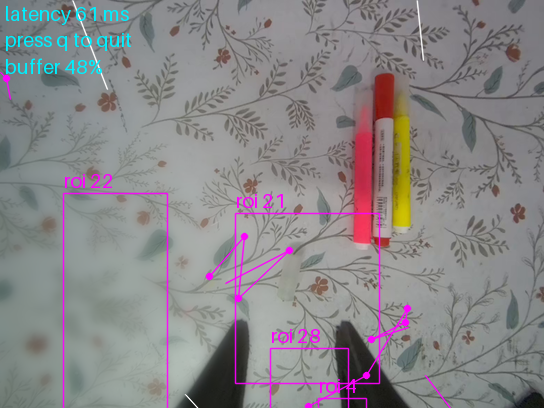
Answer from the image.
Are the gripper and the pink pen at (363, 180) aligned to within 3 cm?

no

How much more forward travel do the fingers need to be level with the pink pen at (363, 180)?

The forward offset of the pink pen at (363, 180) from the gripper's fingertips along the approach axis is 13.1 cm.

